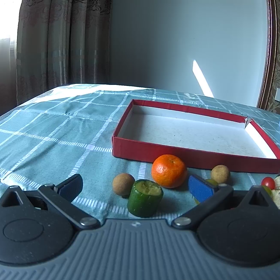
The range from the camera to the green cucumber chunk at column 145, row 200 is 142 mm.
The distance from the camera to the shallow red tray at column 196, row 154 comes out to 202 mm.
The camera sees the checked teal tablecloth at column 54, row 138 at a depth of 255 mm.
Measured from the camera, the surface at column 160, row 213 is 154 mm away.
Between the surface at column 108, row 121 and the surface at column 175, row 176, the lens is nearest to the surface at column 175, row 176.
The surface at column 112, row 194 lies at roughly 170 mm from the camera.
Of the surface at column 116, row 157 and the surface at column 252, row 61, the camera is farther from the surface at column 252, row 61.
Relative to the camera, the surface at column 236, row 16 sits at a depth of 702 mm.
